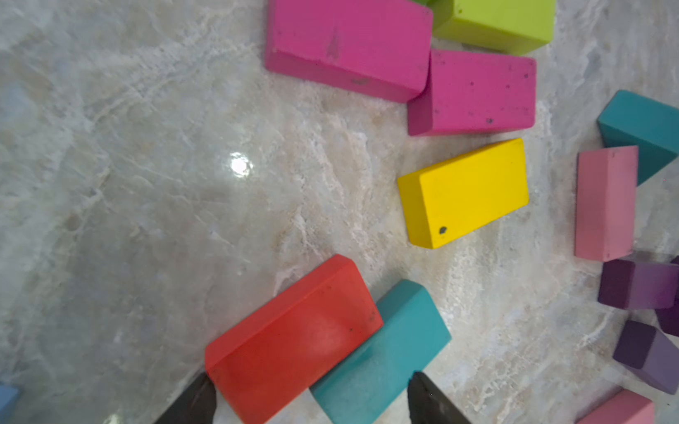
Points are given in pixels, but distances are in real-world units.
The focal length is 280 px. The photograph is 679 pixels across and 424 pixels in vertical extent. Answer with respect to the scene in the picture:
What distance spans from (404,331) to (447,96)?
0.090 meters

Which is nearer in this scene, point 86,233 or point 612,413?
point 86,233

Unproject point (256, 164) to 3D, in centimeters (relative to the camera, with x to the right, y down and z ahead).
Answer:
(-3.1, -1.6, 10.0)

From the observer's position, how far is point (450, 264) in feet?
0.470

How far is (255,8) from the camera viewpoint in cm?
9.8

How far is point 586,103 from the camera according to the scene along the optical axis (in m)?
0.181

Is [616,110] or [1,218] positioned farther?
[616,110]

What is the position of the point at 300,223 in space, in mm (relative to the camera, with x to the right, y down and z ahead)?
(-16, 5, 108)

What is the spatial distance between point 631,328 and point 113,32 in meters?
0.331

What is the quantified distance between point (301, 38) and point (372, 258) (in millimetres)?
83

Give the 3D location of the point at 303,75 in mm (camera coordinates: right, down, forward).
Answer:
(-13, -45, 100)

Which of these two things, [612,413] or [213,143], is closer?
[213,143]

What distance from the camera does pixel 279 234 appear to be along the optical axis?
10.5cm

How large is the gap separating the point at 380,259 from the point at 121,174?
10.2 centimetres

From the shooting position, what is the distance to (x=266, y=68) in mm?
100

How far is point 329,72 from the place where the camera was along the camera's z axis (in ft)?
0.323

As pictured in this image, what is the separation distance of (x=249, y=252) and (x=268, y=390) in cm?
4.5

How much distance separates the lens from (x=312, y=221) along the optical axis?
11.0 cm

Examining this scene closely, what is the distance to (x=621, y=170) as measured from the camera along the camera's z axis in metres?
0.172

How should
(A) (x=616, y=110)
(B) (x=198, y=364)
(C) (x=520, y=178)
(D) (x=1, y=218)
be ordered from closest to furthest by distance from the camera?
(D) (x=1, y=218), (B) (x=198, y=364), (C) (x=520, y=178), (A) (x=616, y=110)

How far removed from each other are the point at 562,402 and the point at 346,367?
0.577 feet

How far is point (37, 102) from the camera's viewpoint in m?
0.073

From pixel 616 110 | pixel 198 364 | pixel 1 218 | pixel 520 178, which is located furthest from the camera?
pixel 616 110
